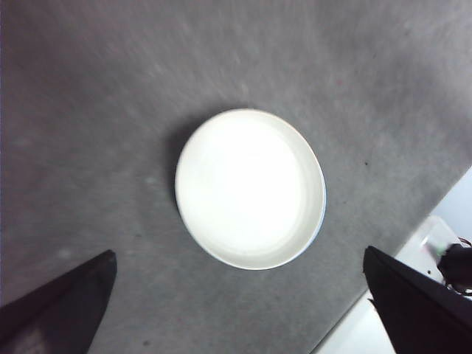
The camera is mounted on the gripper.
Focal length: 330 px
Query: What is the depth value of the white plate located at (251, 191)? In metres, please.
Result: Around 0.44 m.
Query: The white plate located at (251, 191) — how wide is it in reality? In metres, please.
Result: 0.20 m wide.
